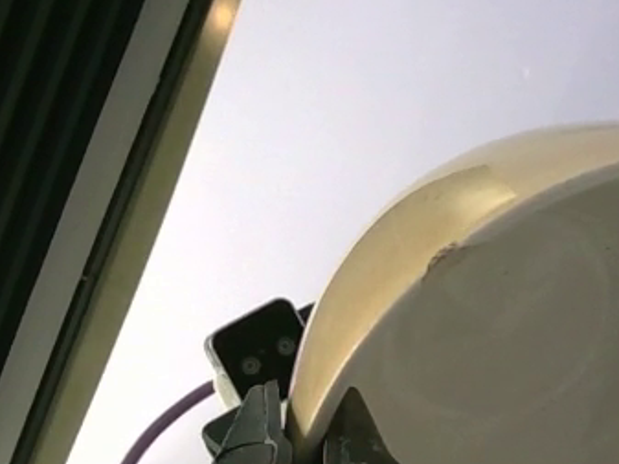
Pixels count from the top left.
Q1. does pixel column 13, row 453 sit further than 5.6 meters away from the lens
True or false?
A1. false

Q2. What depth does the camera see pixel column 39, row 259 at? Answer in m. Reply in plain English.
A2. The range from the camera to pixel column 39, row 259 is 2.840 meters.

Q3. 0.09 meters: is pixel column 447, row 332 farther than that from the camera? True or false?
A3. true

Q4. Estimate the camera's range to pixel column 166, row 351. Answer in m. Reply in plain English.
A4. Pixel column 166, row 351 lies at roughly 0.995 meters from the camera.

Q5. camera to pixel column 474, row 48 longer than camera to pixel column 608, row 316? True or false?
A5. true

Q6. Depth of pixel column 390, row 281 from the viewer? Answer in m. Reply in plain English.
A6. The estimated depth of pixel column 390, row 281 from the camera is 0.112 meters.

